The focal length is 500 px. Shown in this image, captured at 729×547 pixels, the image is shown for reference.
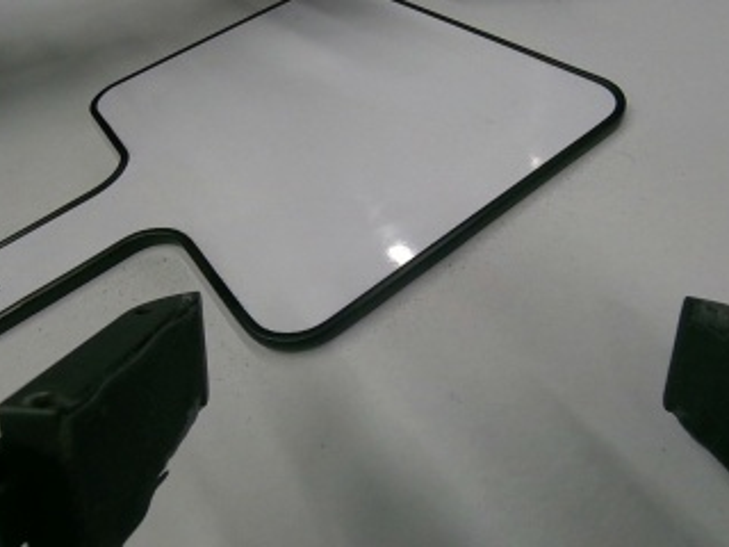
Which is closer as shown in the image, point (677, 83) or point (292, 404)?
point (292, 404)

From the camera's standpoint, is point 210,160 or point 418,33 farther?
point 418,33

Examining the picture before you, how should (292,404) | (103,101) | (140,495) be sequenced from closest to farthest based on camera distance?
(140,495)
(292,404)
(103,101)

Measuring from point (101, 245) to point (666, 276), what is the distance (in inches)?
7.47

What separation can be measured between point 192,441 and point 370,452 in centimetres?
4.9

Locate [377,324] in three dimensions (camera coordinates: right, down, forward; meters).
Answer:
(0.004, 0.015, 0.146)

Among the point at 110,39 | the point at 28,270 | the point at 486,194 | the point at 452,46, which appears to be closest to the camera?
the point at 486,194

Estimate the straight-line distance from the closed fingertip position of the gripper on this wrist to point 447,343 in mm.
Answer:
30

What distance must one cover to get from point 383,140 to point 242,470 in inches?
5.00

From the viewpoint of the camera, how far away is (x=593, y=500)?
0.107 meters

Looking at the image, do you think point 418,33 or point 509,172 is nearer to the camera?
point 509,172

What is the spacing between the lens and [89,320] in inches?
6.63

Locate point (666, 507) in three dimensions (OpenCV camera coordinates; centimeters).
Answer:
(6.5, 5.0, 10.3)

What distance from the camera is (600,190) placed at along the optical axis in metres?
0.160

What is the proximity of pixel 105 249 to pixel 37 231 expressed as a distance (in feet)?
0.127

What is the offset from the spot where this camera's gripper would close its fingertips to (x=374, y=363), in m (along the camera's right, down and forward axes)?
(-0.010, 0.019, 0.026)

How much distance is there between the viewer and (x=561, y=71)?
19.7cm

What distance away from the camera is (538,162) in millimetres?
168

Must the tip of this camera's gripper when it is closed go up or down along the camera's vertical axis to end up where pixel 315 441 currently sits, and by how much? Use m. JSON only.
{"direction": "down", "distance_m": 0.037}

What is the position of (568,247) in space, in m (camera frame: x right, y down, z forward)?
(0.063, -0.008, 0.149)

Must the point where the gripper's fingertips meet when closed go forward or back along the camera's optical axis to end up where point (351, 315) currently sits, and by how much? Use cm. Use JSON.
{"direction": "forward", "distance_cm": 3.5}

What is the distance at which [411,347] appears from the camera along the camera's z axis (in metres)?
0.139

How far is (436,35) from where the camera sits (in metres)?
0.233

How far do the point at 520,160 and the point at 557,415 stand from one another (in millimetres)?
90

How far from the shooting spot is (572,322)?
13.4 centimetres

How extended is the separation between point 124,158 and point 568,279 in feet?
0.617

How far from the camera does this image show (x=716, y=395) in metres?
0.071
